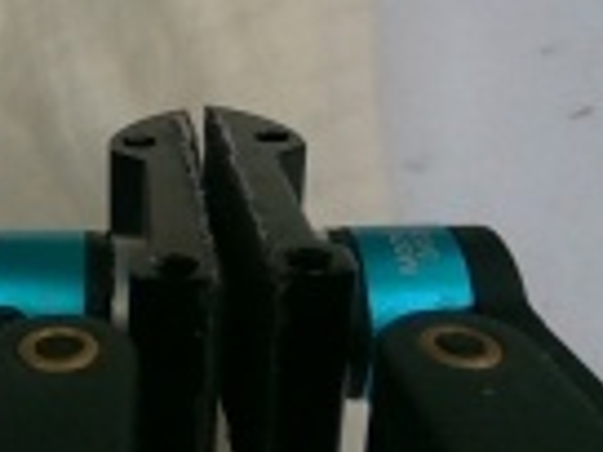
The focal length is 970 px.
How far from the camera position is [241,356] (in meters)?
0.089

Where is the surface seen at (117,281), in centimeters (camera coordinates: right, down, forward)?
(-1.7, 0.5, 8.6)

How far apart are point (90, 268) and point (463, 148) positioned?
101 mm

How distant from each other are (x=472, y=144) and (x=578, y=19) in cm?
3.9

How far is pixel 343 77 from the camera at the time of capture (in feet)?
0.548

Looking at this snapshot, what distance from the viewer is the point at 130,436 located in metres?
0.062

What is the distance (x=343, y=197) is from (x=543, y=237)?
0.035 m

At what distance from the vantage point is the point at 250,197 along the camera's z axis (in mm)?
91

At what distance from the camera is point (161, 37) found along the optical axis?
0.537 feet

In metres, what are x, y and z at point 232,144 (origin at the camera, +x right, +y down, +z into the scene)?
(-0.007, -0.009, 0.103)

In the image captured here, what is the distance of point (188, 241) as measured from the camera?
84 mm

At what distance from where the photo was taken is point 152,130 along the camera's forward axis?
0.359 feet

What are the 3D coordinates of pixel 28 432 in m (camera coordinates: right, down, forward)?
(-0.017, 0.013, 0.060)

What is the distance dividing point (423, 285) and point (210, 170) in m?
0.034

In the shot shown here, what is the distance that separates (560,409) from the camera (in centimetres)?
6.9

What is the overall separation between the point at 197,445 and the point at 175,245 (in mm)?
17

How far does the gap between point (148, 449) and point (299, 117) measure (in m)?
0.089

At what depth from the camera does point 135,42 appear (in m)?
0.163
